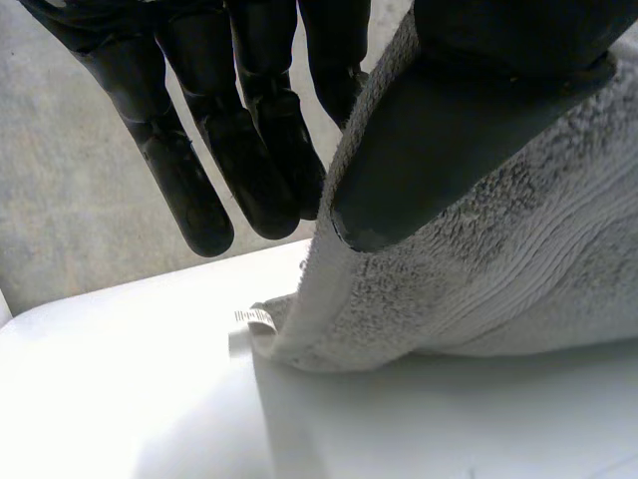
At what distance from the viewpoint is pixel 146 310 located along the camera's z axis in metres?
0.501

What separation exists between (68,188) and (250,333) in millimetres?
393

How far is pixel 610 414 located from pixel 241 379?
0.818ft

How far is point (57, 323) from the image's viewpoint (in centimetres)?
51.4

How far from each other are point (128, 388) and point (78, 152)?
0.393 metres

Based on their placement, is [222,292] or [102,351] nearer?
[102,351]

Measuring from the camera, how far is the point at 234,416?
277 mm

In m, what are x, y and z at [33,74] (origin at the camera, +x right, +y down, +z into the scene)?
(-0.392, -0.230, 0.530)

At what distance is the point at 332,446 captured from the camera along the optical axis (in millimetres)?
233

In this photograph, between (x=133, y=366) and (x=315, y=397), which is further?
(x=133, y=366)

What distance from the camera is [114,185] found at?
23.22 inches

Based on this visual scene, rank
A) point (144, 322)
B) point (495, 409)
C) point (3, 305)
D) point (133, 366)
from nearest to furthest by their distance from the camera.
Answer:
1. point (495, 409)
2. point (133, 366)
3. point (144, 322)
4. point (3, 305)

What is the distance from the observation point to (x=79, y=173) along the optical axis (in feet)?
1.879

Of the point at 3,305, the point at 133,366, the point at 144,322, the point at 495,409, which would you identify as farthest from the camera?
the point at 3,305

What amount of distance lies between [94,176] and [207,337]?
34.6 cm

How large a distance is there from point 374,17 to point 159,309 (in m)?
0.561

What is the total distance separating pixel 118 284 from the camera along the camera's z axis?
62.4 centimetres

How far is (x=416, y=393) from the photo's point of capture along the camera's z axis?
264 millimetres

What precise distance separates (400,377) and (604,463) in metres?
0.123

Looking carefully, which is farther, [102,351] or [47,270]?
[47,270]

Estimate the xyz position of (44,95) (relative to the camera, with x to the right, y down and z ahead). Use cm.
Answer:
(-38.3, -20.5, 53.9)

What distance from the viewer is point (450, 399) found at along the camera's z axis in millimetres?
253

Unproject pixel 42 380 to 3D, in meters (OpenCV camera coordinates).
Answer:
(-0.270, 0.134, 0.378)
